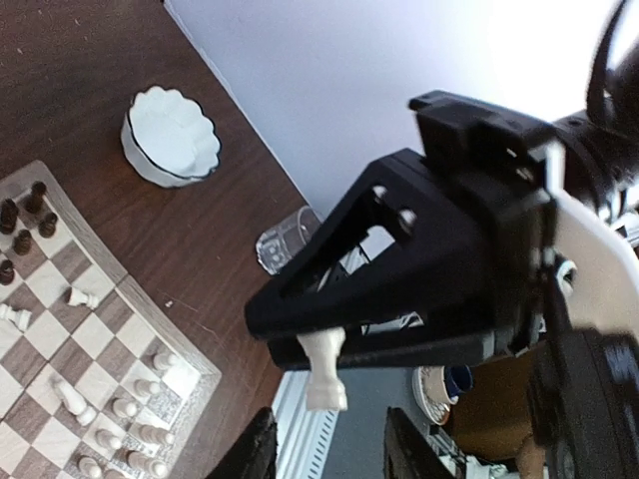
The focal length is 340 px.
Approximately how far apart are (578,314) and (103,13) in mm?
621

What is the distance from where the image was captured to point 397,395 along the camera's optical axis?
26.12 inches

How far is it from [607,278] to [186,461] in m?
0.36

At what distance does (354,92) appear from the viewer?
561mm

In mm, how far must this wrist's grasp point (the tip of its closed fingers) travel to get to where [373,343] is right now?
32

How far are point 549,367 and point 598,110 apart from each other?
0.376 ft

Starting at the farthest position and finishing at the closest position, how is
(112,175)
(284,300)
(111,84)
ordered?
(111,84)
(112,175)
(284,300)

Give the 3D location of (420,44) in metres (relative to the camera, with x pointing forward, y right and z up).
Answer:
(0.485, 0.157, 0.347)

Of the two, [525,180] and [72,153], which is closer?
[525,180]

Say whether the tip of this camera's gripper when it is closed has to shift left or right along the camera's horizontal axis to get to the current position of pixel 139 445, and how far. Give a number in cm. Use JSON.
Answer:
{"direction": "left", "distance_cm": 16.2}

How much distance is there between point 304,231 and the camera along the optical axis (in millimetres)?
462

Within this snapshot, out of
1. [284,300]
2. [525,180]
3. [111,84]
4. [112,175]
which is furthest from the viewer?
[111,84]

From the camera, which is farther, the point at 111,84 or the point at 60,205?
the point at 111,84

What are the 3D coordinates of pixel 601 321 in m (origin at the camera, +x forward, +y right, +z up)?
(0.073, 0.078, -0.021)

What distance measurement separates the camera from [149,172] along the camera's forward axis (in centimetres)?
33.7

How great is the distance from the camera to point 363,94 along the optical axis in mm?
560

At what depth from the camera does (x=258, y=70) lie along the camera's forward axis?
0.57 m

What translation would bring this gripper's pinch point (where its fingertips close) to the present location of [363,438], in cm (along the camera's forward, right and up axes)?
(42.3, 6.0, -27.4)

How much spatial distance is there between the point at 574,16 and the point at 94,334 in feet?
2.59

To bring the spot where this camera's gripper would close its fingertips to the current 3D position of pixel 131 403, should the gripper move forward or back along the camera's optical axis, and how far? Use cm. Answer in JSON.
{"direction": "forward", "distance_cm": 12.4}

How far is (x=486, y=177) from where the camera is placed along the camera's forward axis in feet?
0.28

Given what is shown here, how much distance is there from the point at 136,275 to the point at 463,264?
32.5cm

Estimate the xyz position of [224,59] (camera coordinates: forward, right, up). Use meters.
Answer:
(0.567, -0.204, 0.372)

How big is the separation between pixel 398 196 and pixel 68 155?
0.35 metres

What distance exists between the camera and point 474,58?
1.555 ft

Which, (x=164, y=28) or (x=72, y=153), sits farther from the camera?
(x=164, y=28)

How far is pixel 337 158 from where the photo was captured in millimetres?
642
